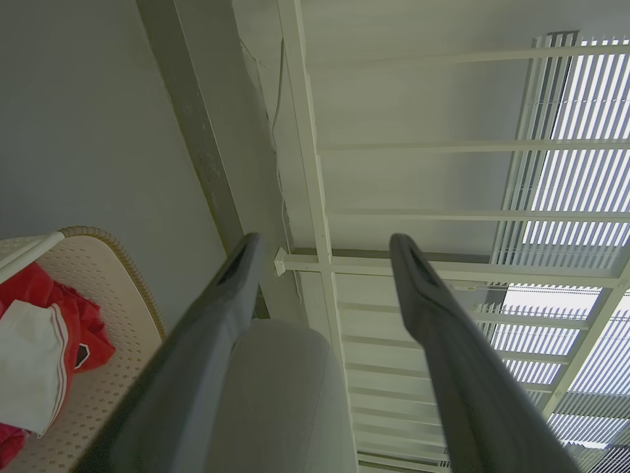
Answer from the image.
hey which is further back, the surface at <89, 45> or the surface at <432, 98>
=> The surface at <432, 98>
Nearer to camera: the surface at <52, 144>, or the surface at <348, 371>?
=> The surface at <52, 144>
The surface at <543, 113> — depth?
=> 761mm
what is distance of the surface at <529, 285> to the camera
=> 992mm
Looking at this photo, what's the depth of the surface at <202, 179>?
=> 724mm
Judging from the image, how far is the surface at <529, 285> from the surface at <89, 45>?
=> 1226mm
